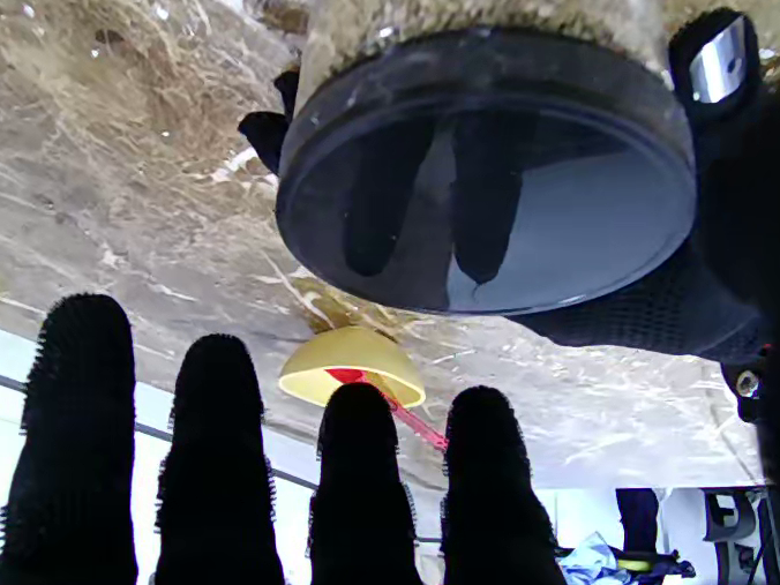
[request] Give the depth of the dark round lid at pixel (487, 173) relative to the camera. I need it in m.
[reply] The distance between the lens and the dark round lid at pixel (487, 173) is 0.116 m.
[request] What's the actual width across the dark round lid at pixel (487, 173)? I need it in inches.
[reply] For the dark round lid at pixel (487, 173), the width is 3.0 in.
